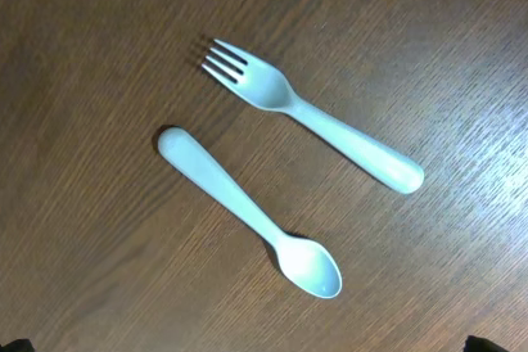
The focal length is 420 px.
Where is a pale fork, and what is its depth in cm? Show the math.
Location: (256, 81)
Endpoints: (208, 53), (421, 180)
Span in the image = √((421 − 208)² + (180 − 53)²) = 248 px
Physical span ≈ 15.8 cm
Distance = focal length × physical span / span in the image = 420 × 15.8 / 248 = 26.8 cm
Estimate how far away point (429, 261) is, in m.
0.301
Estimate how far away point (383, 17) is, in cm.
24.4
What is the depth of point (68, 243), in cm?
29.1
